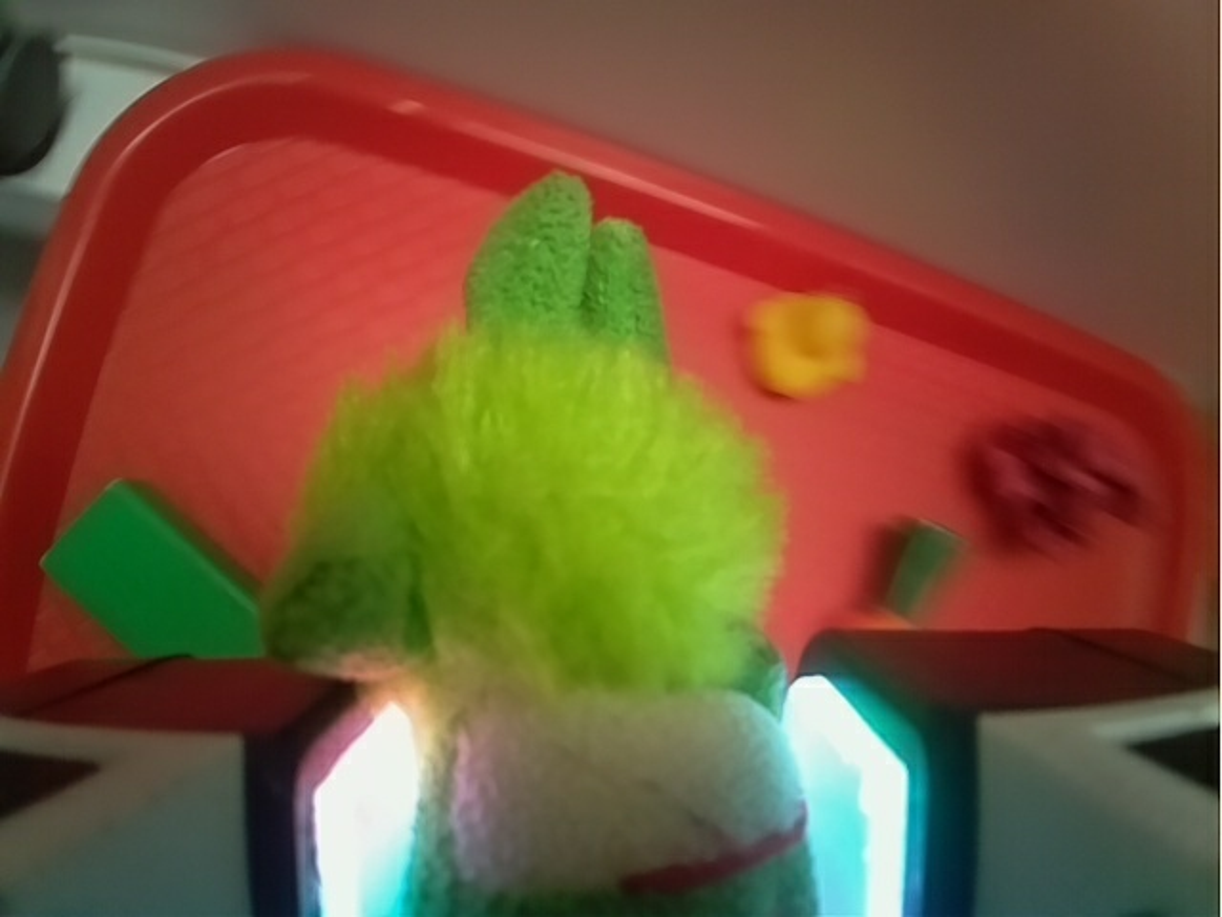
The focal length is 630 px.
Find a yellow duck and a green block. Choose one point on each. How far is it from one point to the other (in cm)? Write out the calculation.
Yellow duck: at (808, 339), depth ≈ 19.9 cm
Green block: at (167, 593), depth ≈ 15.1 cm
Gap in the image plane ≈ 19.0 cm
Depth gap = 19.9 - 15.1 = 4.8 cm
Straight-line distance = √(gap in the image plane² + depth gap²) = √(19.0² + 4.8²) = 19.6 cm
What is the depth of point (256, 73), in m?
0.17
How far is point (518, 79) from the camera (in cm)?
17.9
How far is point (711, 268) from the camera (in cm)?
20.9
